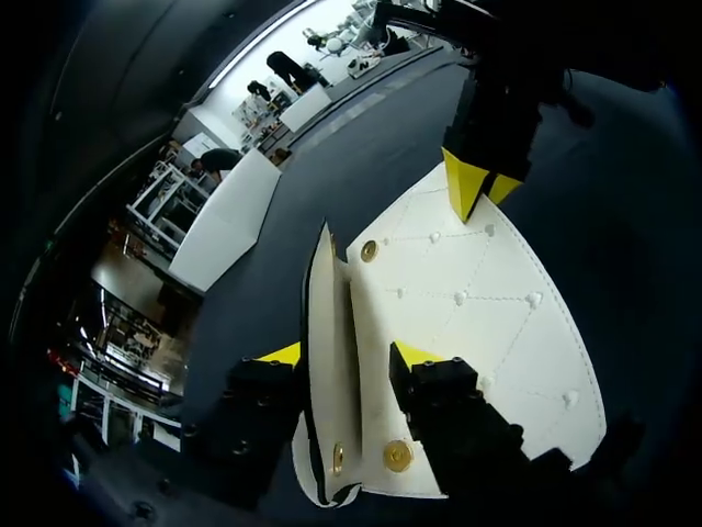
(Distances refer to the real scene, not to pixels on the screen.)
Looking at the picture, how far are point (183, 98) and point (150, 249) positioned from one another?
3.89 meters

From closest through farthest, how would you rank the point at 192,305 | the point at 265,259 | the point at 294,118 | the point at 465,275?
the point at 465,275
the point at 265,259
the point at 294,118
the point at 192,305

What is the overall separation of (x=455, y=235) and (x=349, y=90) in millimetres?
1497

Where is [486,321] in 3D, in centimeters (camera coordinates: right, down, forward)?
(6.8, 3.0, 10.0)

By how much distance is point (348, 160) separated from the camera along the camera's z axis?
0.45m

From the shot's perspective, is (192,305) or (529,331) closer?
(529,331)

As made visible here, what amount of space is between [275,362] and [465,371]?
3.00 inches

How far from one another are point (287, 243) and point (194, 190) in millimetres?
4256

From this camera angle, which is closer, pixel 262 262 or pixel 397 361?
pixel 397 361

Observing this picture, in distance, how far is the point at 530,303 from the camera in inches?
3.28

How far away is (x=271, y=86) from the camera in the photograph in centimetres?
394.1

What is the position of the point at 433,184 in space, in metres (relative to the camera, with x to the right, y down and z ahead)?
(0.065, -0.060, 0.166)

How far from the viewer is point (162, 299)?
127.31 inches

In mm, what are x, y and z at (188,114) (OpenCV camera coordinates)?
(-3767, -3412, 3571)

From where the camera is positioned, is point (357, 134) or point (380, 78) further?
point (380, 78)

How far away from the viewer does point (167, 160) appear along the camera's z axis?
3.40 metres

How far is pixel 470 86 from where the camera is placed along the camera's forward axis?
0.09 metres

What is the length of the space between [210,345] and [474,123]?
550 mm

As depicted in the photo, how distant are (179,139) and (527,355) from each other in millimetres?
6306

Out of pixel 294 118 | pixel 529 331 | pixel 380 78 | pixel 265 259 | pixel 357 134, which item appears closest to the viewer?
pixel 529 331

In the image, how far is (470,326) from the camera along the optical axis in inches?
4.22

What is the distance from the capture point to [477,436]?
0.05 metres

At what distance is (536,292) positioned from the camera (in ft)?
0.27
